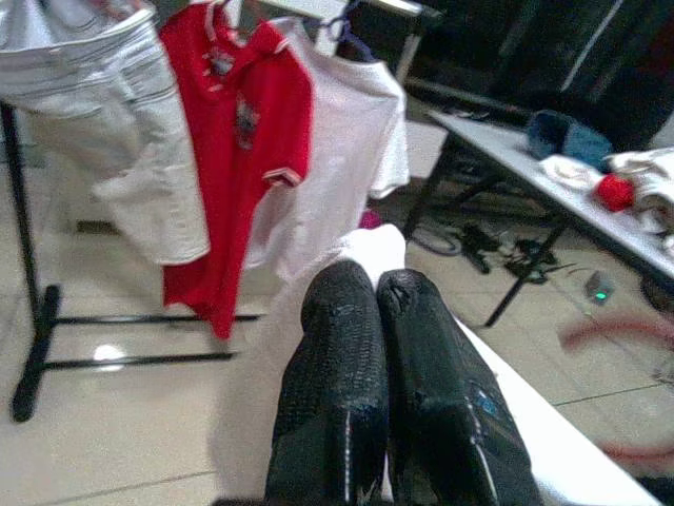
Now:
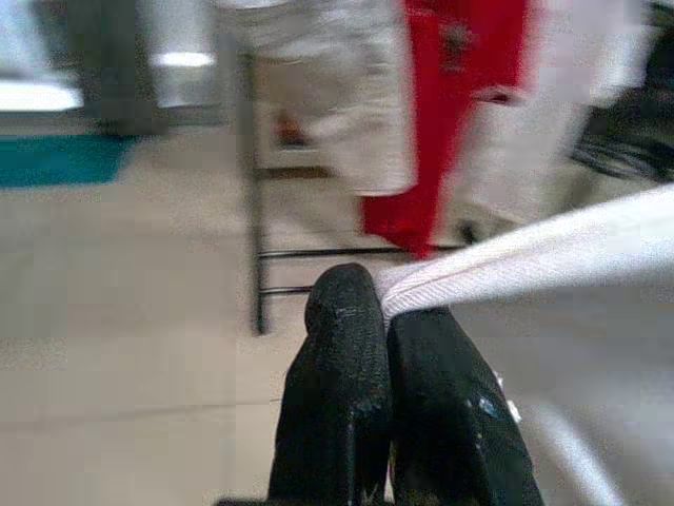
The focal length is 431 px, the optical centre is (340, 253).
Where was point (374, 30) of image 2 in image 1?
[149, 98]
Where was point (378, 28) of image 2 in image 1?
[153, 98]
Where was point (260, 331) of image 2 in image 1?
[19, 415]
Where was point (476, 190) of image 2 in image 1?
[286, 262]
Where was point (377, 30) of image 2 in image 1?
[152, 98]
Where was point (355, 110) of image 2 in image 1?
[138, 175]
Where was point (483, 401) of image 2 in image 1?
on the gripper
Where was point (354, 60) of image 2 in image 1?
[132, 125]
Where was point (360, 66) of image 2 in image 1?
[139, 133]
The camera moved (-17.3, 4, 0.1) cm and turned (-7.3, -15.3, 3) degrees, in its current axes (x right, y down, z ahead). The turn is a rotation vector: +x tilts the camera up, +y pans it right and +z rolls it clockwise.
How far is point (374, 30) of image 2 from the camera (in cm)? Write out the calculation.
Match in image 1: (149, 98)
Lens distortion: small
Without the rotation = (149, 98) rotated by (7.3, 15.3, -3) degrees = (260, 55)
Parallax in x = 260 - 374 = -114 px
Pixels from centre = 260 - 340 = -80 px
Depth = (focal length * move right - pixels from centre * move ahead) / parallax = (431 * (-17.3) - (-80) * 0.1) / (-114) = (-7456.3 - (-8)) / (-114) = -7448.3 / (-114) = 65.3 cm
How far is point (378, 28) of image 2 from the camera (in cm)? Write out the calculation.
Match in image 1: (153, 98)
Lens distortion: small
Without the rotation = (153, 98) rotated by (7.3, 15.3, -3) degrees = (263, 55)
Parallax in x = 263 - 378 = -115 px
Pixels from centre = 263 - 340 = -77 px
Depth = (focal length * move right - pixels from centre * move ahead) / parallax = (431 * (-17.3) - (-77) * 0.1) / (-115) = (-7456.3 - (-7.7)) / (-115) = -7448.6 / (-115) = 64.8 cm
